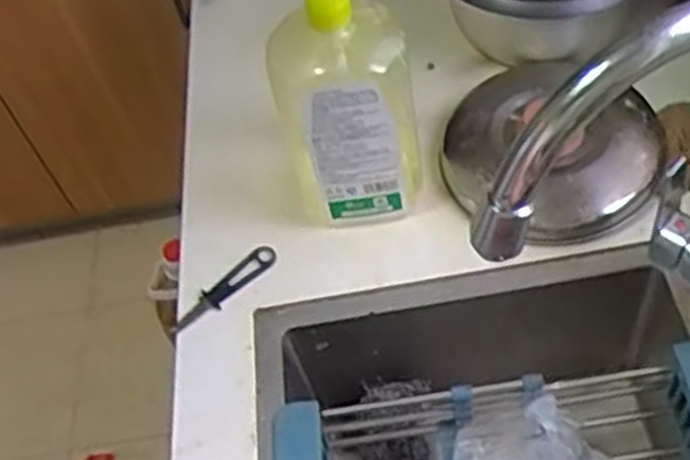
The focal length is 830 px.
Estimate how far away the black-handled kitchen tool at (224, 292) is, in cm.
77.8
